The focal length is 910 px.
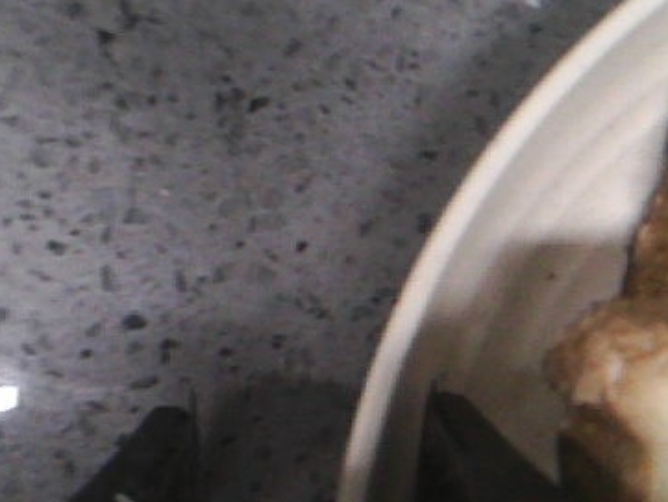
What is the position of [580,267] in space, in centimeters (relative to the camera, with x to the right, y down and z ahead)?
(3.6, 0.2, 13.6)

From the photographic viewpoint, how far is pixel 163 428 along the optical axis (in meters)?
0.107

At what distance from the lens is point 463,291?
4.90 inches

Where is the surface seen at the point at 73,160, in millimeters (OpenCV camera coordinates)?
(-36, -13, 125)

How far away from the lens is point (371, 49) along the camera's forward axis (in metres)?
0.133

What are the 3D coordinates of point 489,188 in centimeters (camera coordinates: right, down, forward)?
(1.8, -0.7, 10.8)

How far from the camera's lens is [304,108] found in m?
0.131

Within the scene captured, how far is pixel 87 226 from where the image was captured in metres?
0.126

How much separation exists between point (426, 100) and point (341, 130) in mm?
14

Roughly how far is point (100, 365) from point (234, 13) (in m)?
0.053

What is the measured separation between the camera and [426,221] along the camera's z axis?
135 millimetres

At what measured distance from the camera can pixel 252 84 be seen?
0.130 meters

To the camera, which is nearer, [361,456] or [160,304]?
[361,456]

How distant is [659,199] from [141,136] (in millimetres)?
75

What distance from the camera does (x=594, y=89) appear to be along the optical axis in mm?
118

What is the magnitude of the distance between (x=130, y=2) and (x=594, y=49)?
6.3 cm

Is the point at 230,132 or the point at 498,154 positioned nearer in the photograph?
the point at 498,154

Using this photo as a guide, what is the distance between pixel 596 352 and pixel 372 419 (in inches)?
1.02

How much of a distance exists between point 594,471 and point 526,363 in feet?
0.105

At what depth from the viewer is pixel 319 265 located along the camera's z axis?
0.132 m

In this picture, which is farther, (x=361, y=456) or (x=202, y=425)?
(x=202, y=425)
